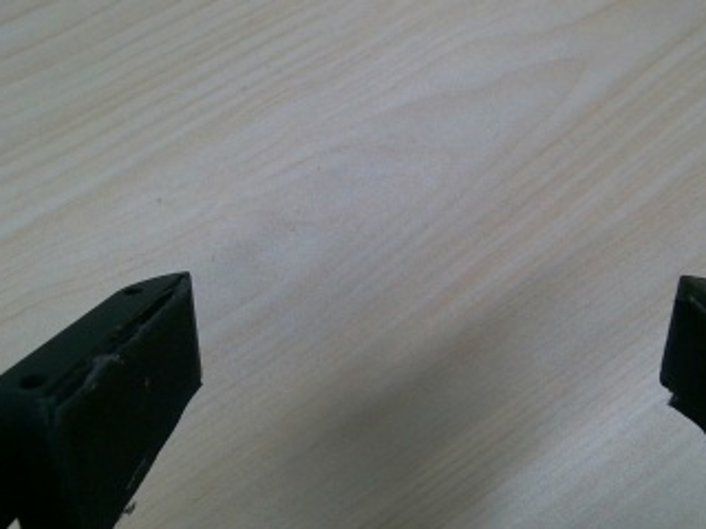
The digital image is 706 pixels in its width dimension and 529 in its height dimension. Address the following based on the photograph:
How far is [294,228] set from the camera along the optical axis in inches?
5.95

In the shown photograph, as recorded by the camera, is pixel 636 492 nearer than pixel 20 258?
Yes

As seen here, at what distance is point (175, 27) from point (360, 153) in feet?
0.273

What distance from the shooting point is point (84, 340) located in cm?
7.1

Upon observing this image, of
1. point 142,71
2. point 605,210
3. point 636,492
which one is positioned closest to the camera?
point 636,492

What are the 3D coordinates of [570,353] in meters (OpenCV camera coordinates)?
(0.063, 0.026, 0.135)

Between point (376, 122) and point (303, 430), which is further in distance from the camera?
point (376, 122)

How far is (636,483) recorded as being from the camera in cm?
12.5

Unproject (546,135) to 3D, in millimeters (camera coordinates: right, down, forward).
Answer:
(63, -42, 153)

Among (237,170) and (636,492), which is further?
(237,170)

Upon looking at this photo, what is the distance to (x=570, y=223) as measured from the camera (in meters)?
0.145

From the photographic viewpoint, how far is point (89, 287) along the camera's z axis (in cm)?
15.2

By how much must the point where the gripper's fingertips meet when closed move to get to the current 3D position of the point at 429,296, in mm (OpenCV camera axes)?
(5, 2, 30)

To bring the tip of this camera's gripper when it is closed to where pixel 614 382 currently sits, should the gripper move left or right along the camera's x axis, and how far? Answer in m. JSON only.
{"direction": "right", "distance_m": 0.057}

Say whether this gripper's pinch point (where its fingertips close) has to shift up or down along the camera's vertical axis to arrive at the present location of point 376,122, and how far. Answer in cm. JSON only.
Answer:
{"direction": "up", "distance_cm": 5.5}

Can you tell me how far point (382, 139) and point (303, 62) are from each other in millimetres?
41

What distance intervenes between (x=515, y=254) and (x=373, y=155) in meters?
0.055

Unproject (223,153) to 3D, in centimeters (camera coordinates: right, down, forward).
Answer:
(-4.2, -3.6, 16.0)

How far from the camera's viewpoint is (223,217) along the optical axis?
154 mm

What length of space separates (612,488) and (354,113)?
0.136 m

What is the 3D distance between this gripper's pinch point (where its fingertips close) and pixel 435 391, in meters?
0.037

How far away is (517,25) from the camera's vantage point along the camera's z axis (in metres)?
0.164

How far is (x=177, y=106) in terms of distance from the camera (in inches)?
6.51

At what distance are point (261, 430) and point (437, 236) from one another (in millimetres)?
77

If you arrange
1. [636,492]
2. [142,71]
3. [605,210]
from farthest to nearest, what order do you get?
1. [142,71]
2. [605,210]
3. [636,492]

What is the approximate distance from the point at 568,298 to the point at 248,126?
0.116m

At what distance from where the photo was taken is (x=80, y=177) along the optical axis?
6.35 inches
